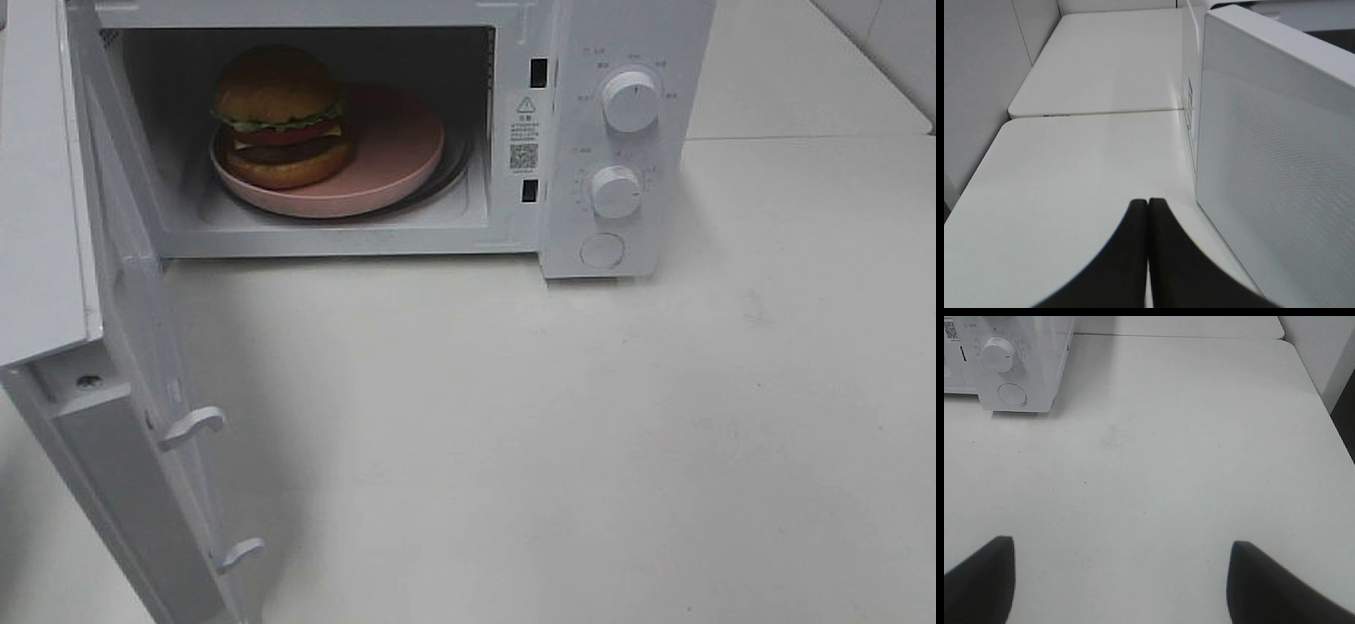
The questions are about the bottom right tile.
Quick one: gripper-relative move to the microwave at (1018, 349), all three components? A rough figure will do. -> 118 millimetres to the left, 38 millimetres up and 377 millimetres forward
